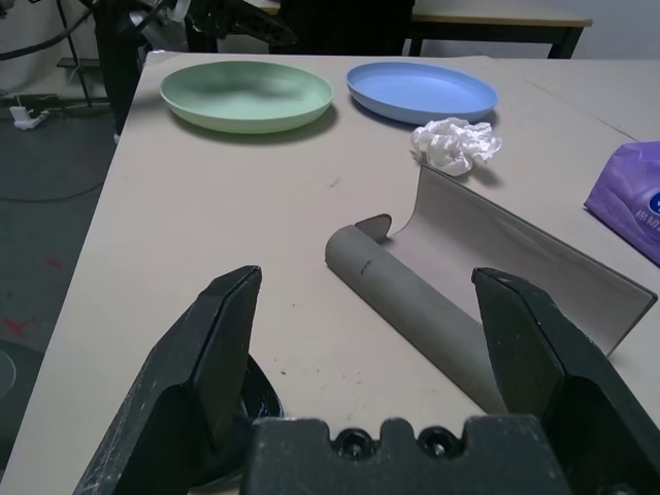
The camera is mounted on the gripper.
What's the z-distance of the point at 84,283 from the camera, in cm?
23.9 centimeters
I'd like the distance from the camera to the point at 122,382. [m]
0.193 meters
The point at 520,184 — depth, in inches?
15.3 inches
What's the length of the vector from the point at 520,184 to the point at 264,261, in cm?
26.3 centimeters
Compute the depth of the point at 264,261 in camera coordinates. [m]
0.270 meters
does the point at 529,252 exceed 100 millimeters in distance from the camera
yep
